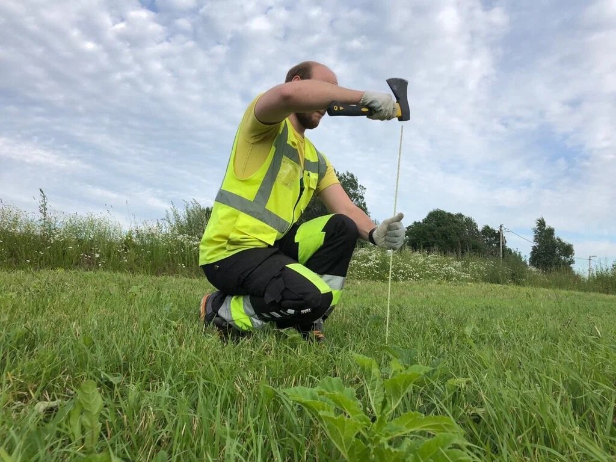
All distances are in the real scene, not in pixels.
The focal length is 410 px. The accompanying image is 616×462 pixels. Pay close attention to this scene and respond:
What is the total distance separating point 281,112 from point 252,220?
0.59 metres

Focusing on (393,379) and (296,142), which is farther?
(296,142)

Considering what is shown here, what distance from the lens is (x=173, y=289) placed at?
12.5 ft

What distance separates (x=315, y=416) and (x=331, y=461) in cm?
15

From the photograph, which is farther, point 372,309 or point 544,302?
point 544,302

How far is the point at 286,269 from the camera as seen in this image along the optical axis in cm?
215

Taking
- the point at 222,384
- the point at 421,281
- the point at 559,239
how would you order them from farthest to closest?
the point at 559,239, the point at 421,281, the point at 222,384

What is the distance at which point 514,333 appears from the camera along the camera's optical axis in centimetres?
226

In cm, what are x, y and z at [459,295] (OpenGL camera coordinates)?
(212, -90, -568)

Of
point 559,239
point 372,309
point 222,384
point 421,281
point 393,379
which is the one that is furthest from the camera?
point 559,239

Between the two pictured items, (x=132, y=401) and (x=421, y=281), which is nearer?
(x=132, y=401)

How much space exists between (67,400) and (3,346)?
1.46 feet

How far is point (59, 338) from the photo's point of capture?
1.56 meters

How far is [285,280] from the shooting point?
211 cm

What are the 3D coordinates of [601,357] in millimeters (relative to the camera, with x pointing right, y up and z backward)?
(1087, -469, -1503)

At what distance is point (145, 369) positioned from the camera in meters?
1.40

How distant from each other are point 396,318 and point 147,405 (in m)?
1.97

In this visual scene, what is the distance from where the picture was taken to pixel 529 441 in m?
1.00

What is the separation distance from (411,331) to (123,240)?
6.18 metres

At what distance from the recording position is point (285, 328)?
219 cm

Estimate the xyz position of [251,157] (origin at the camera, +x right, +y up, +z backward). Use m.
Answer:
(-0.31, 0.41, -2.27)

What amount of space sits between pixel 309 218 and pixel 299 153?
26.9 m

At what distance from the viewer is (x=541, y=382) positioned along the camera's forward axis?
4.24 ft
